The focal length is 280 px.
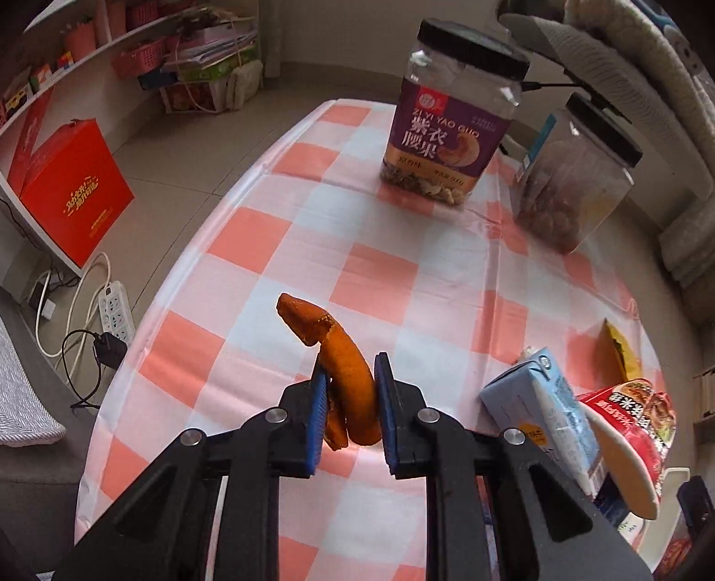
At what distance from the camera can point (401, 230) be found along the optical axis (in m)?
0.239

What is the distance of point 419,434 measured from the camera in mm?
69

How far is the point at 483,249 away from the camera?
239 mm

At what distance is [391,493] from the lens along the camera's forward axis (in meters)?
0.144

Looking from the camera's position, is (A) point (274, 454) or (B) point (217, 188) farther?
(B) point (217, 188)

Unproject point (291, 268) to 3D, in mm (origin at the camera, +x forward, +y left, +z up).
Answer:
(211, 51, 17)

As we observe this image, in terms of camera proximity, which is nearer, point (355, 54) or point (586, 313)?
point (586, 313)

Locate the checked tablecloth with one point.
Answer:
(276, 248)

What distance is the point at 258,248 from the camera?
21.7 cm

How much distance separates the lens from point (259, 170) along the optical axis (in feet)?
0.856

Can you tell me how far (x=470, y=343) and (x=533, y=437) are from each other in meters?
0.086

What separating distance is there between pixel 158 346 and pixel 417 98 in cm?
27.0

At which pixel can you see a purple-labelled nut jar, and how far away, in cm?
(450, 125), 18.6 cm

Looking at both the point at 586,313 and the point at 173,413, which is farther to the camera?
the point at 586,313

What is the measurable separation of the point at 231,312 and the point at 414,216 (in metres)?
0.176

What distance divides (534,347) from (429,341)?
0.324ft

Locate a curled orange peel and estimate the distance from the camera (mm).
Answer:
(340, 357), 94 mm

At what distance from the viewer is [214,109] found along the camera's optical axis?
0.769 m

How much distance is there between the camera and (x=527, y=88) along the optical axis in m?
0.378

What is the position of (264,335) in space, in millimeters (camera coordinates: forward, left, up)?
(185, 64, -31)
